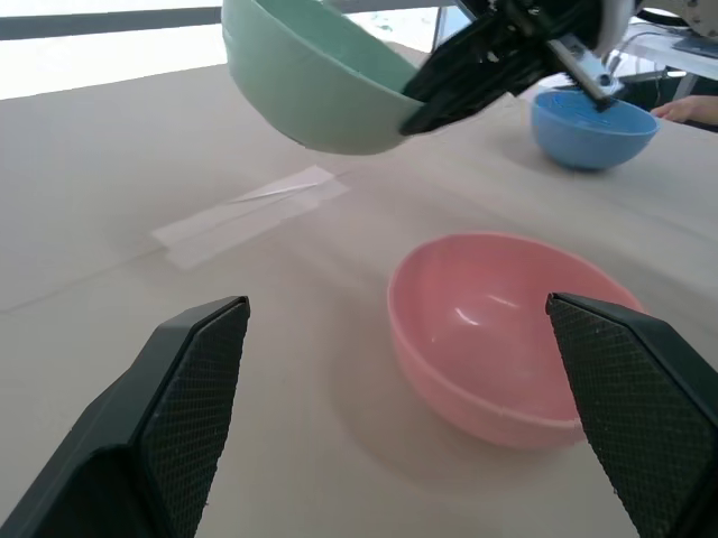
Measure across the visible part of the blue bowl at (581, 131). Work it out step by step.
True size ≈ 11.8 cm
Opposite edges: (532, 120), (645, 146)
Apparent size = √((645 - 532)² + (146 - 120)²) = 116 px
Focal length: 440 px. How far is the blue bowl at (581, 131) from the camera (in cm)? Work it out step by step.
Depth = focal length · true size / apparent size = 440 · 11.8 / 116 = 44.8 cm
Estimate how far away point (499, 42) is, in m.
0.211
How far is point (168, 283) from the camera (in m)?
0.306
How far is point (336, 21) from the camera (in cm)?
31.0
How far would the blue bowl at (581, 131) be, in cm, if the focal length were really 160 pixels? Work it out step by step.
Depth = focal length · true size / apparent size = 160 · 11.8 / 116 = 16.3 cm
